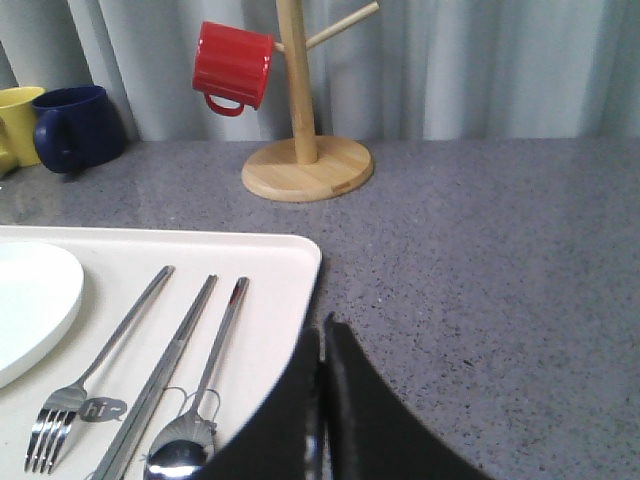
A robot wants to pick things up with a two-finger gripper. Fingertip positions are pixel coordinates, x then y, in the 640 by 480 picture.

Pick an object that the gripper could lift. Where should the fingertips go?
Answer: [[90, 353], [127, 359]]

